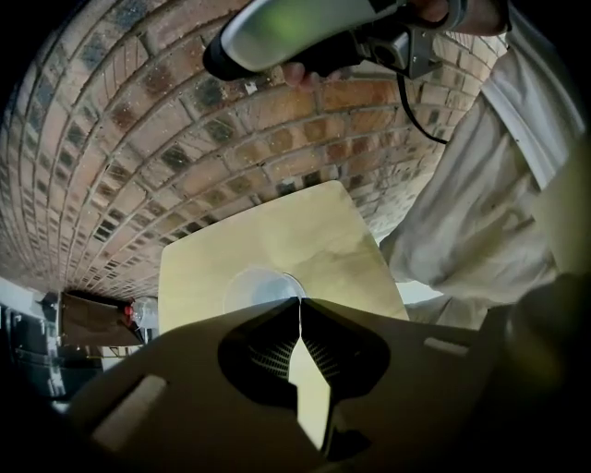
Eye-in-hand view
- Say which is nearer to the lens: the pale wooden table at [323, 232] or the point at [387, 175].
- The pale wooden table at [323, 232]
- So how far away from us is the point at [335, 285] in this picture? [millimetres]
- 238 millimetres
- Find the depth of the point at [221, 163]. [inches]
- 9.0 inches
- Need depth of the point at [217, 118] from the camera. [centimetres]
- 16.2 centimetres
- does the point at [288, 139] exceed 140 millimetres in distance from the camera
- Yes
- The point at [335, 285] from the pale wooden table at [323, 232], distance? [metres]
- 0.110 metres
